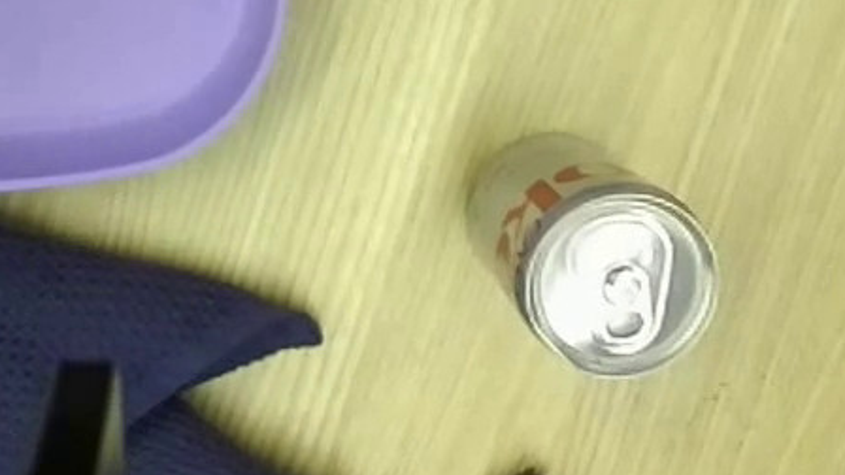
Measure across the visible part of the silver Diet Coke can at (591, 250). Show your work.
True size: about 5.2 cm
Edge pixels: (533, 331), (642, 181)
Apparent size = sqrt((642 - 533)^2 + (331 - 181)^2) = 185 px
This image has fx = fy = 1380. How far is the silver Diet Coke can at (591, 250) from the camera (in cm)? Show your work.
Depth = focal length * true size / apparent size = 1380 * 5.2 / 185 = 38.8 cm
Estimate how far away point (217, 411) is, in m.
0.51
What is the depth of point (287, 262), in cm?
49.3
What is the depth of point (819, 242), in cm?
48.6
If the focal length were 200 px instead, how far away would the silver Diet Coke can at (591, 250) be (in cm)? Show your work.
Depth = focal length * true size / apparent size = 200 * 5.2 / 185 = 5.6 cm
